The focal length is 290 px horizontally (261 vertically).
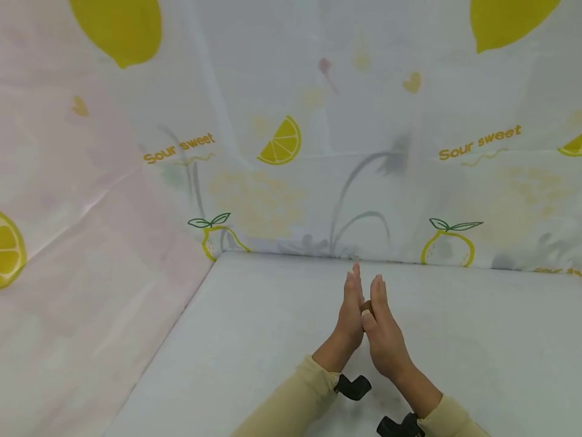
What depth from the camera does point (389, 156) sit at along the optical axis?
0.546m

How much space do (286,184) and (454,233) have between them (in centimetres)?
42.0

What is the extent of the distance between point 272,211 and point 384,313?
1.203 feet

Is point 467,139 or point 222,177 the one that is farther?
point 222,177

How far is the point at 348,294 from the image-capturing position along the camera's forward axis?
1.458 feet

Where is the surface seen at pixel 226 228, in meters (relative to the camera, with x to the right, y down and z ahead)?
(-0.173, 0.031, 0.815)

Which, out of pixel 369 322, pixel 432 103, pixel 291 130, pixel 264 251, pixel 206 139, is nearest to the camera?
pixel 369 322

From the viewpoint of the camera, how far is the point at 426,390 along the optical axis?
1.198 feet

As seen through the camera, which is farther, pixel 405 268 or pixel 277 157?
pixel 405 268

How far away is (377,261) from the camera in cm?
76.2

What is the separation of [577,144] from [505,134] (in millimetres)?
138

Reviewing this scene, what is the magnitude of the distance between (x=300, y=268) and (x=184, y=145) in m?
0.433

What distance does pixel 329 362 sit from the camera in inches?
16.40

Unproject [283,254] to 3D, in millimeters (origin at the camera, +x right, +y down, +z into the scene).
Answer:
(-21, 116, 846)

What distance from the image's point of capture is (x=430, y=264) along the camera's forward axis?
0.720 m

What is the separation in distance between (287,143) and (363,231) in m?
0.296

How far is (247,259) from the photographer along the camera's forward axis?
84.2 cm

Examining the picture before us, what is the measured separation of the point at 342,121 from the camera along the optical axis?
0.517 m

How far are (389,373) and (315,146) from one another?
0.446 metres

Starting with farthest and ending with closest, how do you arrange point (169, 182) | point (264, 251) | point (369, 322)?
point (264, 251) → point (169, 182) → point (369, 322)

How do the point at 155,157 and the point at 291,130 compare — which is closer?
the point at 291,130

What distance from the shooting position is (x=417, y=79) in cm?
44.7

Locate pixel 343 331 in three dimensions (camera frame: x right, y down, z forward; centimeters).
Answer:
(8.0, 19.3, 43.2)
